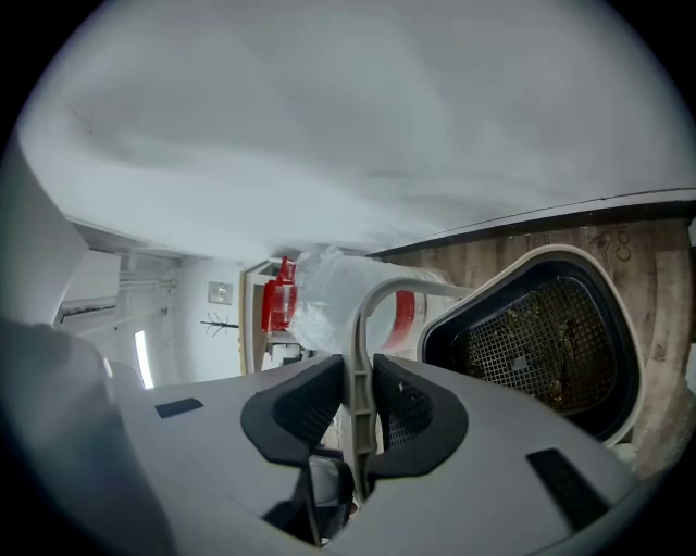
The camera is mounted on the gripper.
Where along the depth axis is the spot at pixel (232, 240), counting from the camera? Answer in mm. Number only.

925

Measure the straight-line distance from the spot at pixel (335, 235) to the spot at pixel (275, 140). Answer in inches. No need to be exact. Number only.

17

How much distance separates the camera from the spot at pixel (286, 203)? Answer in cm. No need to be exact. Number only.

37

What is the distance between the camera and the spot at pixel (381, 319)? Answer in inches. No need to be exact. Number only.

13

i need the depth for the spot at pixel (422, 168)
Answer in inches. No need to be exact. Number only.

8

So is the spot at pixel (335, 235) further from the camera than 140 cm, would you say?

no

